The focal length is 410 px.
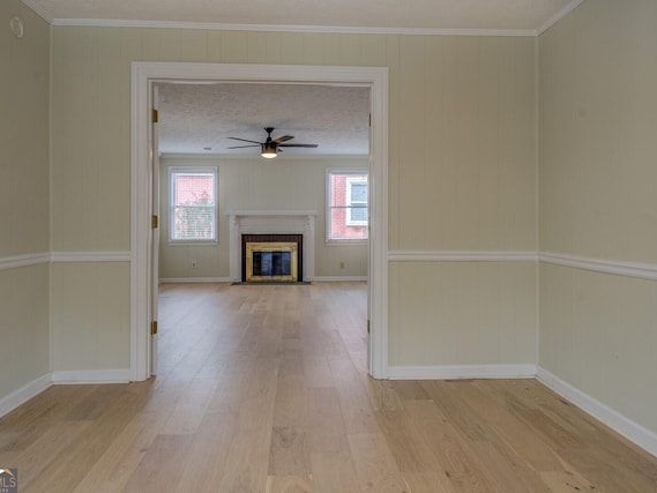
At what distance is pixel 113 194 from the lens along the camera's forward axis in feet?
9.11

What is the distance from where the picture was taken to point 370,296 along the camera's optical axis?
303cm

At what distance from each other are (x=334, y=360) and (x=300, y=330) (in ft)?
3.48

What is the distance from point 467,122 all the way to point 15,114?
2871 mm

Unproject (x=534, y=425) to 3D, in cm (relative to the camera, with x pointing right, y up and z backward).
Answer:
(110, -96, -227)

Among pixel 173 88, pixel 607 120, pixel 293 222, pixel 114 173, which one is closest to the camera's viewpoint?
pixel 607 120

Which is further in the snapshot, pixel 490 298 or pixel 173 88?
pixel 173 88

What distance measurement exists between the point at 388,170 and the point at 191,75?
1.50 metres

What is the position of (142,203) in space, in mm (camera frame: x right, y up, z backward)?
(-1274, 293, -2791)

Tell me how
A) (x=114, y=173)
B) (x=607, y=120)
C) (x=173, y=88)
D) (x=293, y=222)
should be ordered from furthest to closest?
(x=293, y=222) > (x=173, y=88) > (x=114, y=173) > (x=607, y=120)

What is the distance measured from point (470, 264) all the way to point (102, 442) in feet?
8.14

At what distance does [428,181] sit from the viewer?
2.95 metres

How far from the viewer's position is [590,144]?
246 cm

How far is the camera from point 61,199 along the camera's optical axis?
2.73 m

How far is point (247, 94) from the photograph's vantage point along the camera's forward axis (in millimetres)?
4559

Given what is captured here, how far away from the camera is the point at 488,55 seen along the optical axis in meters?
2.95

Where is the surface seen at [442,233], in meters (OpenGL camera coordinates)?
(0.81, 0.09, -2.97)

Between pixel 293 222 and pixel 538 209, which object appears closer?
pixel 538 209

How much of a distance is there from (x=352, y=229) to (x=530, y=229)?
221 inches

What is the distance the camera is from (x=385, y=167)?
2.90m

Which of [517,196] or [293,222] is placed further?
[293,222]

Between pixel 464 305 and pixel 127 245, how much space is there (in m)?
2.39

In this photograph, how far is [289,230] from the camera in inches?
327
